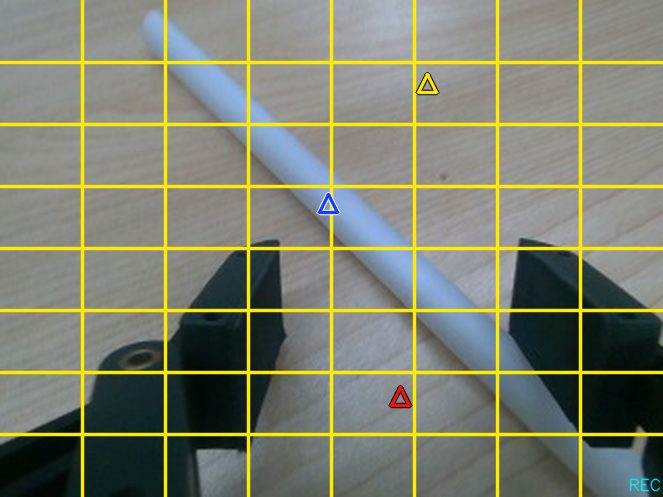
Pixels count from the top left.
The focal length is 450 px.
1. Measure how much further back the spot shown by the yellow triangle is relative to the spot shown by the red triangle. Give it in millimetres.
45 mm.
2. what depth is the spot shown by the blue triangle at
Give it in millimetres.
121 mm.
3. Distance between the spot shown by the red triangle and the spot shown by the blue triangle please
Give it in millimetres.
52 mm.
